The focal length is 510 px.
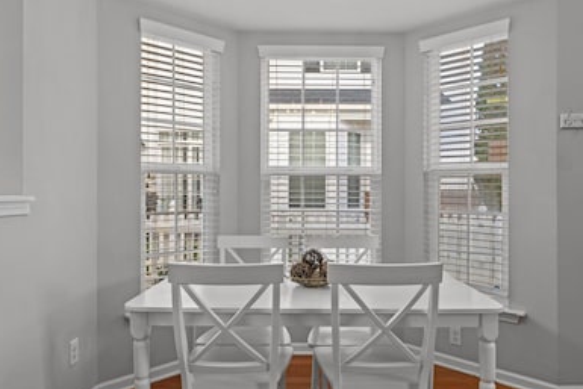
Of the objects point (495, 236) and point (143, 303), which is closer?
point (143, 303)

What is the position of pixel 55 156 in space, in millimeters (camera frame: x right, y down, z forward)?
(-1164, -188, 2547)

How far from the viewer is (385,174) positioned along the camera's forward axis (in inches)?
149

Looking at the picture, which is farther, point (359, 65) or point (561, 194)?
point (359, 65)

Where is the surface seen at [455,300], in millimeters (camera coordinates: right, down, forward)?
(707, 456, 2177)

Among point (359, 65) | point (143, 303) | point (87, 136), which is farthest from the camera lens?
point (359, 65)

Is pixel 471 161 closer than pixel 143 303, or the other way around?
pixel 143 303

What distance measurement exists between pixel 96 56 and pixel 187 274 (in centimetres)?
177

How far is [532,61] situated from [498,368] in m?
1.95

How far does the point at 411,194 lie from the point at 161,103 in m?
1.88

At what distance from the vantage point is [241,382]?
203cm

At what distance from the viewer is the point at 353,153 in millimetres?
3797

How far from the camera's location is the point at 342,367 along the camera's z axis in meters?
2.06

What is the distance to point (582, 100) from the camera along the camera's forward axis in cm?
295

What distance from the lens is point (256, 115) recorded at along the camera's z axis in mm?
3801

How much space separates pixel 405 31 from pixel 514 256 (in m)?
1.79

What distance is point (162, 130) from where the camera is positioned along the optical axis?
3367 millimetres

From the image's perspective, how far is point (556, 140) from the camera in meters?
2.97

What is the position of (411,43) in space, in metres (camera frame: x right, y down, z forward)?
(0.89, -1.12, 3.73)

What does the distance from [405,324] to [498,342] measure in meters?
1.56

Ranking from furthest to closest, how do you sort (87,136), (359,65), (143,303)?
(359,65), (87,136), (143,303)

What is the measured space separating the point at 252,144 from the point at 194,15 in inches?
38.5

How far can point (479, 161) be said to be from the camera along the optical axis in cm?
338
